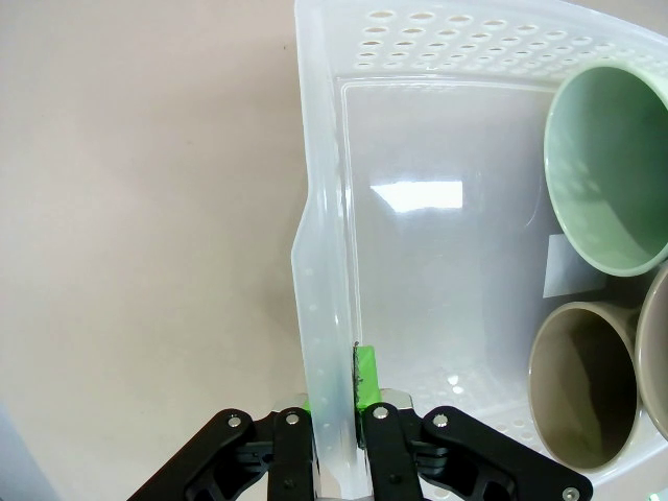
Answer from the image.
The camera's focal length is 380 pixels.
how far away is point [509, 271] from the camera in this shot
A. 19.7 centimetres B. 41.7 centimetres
A
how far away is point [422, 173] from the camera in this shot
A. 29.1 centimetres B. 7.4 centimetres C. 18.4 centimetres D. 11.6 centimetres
C
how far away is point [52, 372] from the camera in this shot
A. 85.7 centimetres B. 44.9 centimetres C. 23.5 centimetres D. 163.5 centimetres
C
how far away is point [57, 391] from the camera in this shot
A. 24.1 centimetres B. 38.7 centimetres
A
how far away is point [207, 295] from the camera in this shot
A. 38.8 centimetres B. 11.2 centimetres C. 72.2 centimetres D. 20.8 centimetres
D
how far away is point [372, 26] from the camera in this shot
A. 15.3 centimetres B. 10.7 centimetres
B
